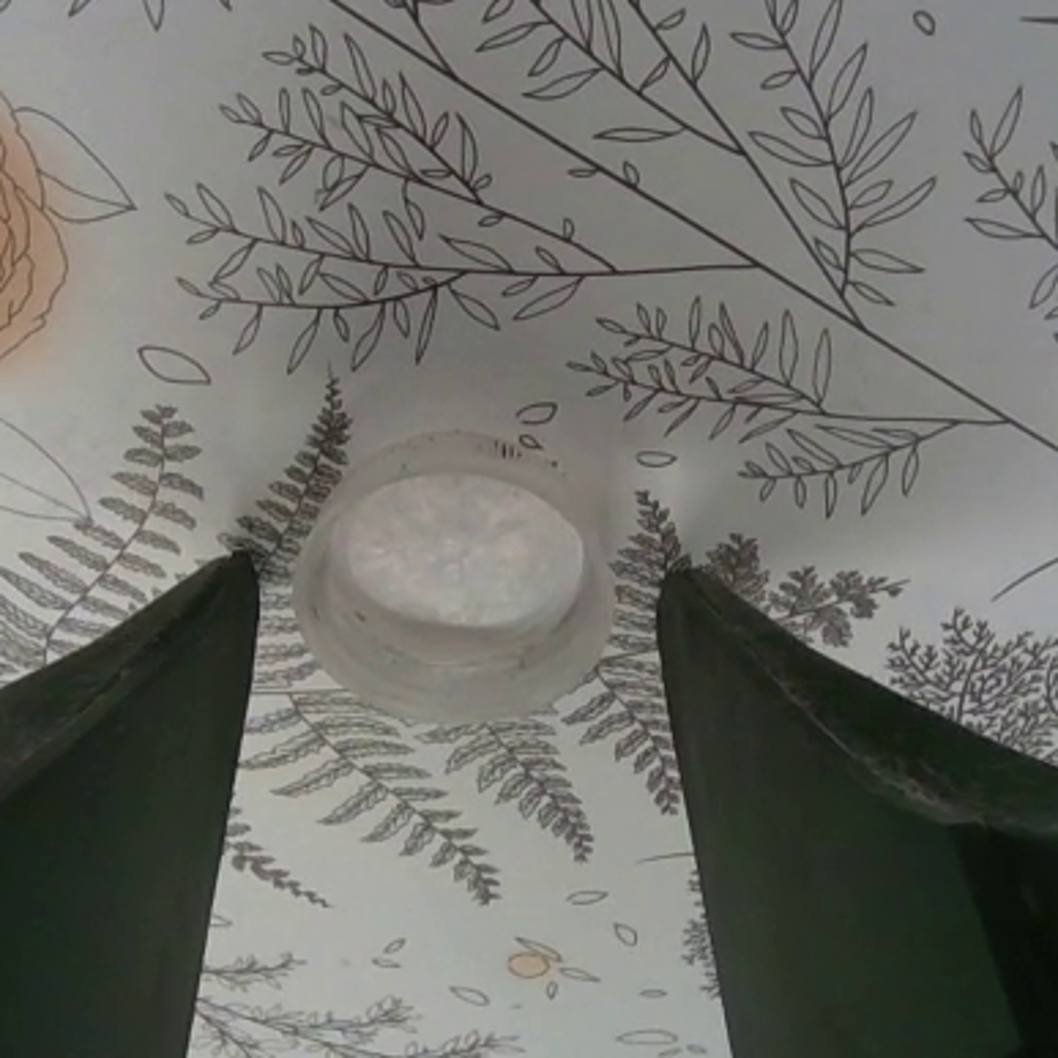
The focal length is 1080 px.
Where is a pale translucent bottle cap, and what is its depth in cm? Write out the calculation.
Pixel: (452, 586)
Edge pixels: (296, 576), (611, 576)
Apparent span = 611 - 296 = 315 px
Real span ≈ 4.4 cm
Distance from the camera = focal length · real span / apparent span = 1080 · 4.4 / 315 = 15.1 cm
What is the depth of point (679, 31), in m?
0.114
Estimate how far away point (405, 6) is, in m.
0.113
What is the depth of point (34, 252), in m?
0.129
